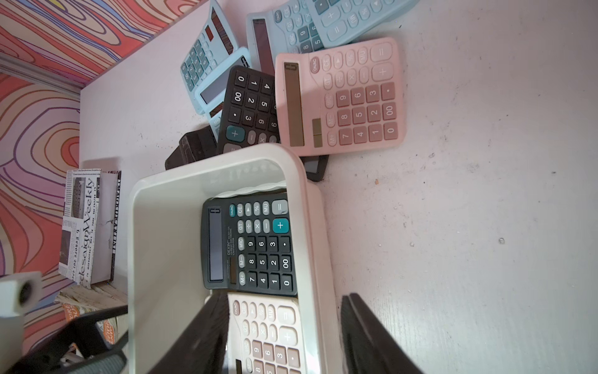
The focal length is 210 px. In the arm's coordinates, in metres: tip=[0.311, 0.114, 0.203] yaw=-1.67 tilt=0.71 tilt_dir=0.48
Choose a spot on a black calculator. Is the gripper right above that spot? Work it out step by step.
Black calculator: at (246, 227)
Spot straight below the gripper: (353, 246)
Error right in the picture ≈ -0.137 m
Error up in the picture ≈ 0.020 m
Picture right, in the arm's axes = (cos(yaw), sin(yaw)) = (cos(-1.67), sin(-1.67)) = (-0.099, -0.995)
Picture up, in the arm's axes = (-sin(yaw), cos(yaw)) = (0.995, -0.099)
Move = error right * picture right + error up * picture up = -0.137 * (-0.099, -0.995) + 0.020 * (0.995, -0.099) = (0.033, 0.134) m
New position = tip + move = (0.311, 0.114) + (0.033, 0.134) = (0.344, 0.248) m
Length of the move = sqrt(0.033^2 + 0.134^2) = 0.138 m
Lined up (within 0.02 m)? 0.138 >= 0.02, so no
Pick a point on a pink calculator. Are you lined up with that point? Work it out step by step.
Pink calculator: at (339, 87)
Spot straight below the gripper: (353, 246)
Error right in the picture ≈ -0.006 m
Error up in the picture ≈ 0.180 m
Picture right, in the arm's axes = (cos(yaw), sin(yaw)) = (cos(-1.67), sin(-1.67)) = (-0.099, -0.995)
Picture up, in the arm's axes = (-sin(yaw), cos(yaw)) = (0.995, -0.099)
Move = error right * picture right + error up * picture up = -0.006 * (-0.099, -0.995) + 0.180 * (0.995, -0.099) = (0.180, -0.012) m
New position = tip + move = (0.311, 0.114) + (0.180, -0.012) = (0.491, 0.102) m
Length of the move = sqrt(0.180^2 + (-0.012)^2) = 0.180 m
Lined up (within 0.02 m)? 0.180 >= 0.02, so no
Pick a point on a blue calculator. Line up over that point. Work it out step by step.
Blue calculator: at (215, 45)
Spot straight below the gripper: (353, 246)
Error right in the picture ≈ -0.219 m
Error up in the picture ≈ 0.307 m
Picture right, in the arm's axes = (cos(yaw), sin(yaw)) = (cos(-1.67), sin(-1.67)) = (-0.099, -0.995)
Picture up, in the arm's axes = (-sin(yaw), cos(yaw)) = (0.995, -0.099)
Move = error right * picture right + error up * picture up = -0.219 * (-0.099, -0.995) + 0.307 * (0.995, -0.099) = (0.327, 0.188) m
New position = tip + move = (0.311, 0.114) + (0.327, 0.188) = (0.638, 0.302) m
Length of the move = sqrt(0.327^2 + 0.188^2) = 0.377 m
Lined up to begin with (within 0.02 m)? 0.377 >= 0.02, so no
